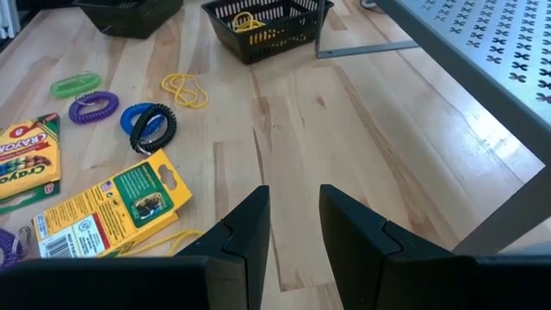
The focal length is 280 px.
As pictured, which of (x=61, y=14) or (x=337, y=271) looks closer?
(x=337, y=271)

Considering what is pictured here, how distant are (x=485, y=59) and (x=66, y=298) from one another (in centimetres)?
18.2

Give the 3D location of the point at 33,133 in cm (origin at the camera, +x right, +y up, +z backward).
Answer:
(-25.3, 2.1, -29.1)

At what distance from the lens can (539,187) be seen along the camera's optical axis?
11.7 centimetres

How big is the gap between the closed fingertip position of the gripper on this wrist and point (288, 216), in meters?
0.130

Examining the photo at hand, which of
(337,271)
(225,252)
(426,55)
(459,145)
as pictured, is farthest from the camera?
(426,55)

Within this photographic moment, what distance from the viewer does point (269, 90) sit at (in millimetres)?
346

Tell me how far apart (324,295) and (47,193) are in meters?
0.257

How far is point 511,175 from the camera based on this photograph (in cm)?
25.4

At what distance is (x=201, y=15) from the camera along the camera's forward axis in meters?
0.493

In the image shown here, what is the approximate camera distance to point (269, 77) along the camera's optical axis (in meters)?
0.364

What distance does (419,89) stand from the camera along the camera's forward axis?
34.1 centimetres

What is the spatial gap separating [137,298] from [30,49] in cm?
56.6

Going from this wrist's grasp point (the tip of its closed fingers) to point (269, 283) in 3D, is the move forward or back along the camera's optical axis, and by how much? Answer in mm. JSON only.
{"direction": "forward", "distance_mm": 91}

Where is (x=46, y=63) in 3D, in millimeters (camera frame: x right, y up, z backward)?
(-330, 131, -403)

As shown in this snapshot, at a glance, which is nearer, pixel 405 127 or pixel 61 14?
pixel 405 127

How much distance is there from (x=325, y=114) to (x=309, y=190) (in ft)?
0.344

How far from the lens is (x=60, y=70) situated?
39.0 cm

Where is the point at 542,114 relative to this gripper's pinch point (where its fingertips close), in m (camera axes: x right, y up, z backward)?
(0.099, 0.035, -0.004)

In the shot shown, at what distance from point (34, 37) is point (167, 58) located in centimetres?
25.3

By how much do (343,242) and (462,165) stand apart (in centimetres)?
24.2

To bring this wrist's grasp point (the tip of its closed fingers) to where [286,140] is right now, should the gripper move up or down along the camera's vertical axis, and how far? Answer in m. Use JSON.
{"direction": "up", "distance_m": 0.032}

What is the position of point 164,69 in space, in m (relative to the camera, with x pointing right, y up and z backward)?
(-0.151, 0.116, -0.384)

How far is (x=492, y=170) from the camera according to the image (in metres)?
0.259

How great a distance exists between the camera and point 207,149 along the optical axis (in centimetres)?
28.6

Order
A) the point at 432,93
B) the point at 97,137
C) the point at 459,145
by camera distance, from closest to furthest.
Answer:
the point at 459,145, the point at 97,137, the point at 432,93

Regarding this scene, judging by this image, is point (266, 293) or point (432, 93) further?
point (432, 93)
